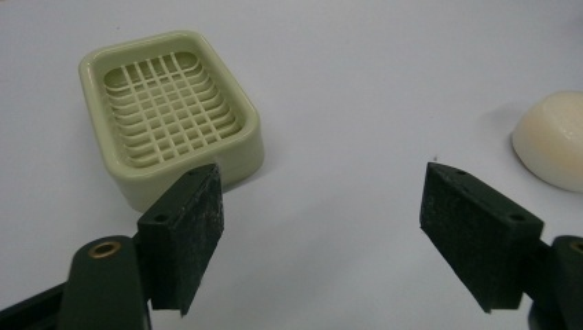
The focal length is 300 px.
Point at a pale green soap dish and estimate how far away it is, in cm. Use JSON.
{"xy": [171, 114], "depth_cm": 19.0}
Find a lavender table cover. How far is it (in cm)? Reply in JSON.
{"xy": [358, 83], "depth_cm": 24.5}
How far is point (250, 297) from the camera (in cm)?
14.4
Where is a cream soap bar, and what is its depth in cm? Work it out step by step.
Location: (554, 140)
Edge pixels: (546, 96), (546, 182)
Apparent size = 182 - 96 = 86 px
True size ≈ 5.6 cm
Depth = focal length * true size / apparent size = 300 * 5.6 / 86 = 19.5 cm
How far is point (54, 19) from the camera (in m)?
0.277
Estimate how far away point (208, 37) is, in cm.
27.3
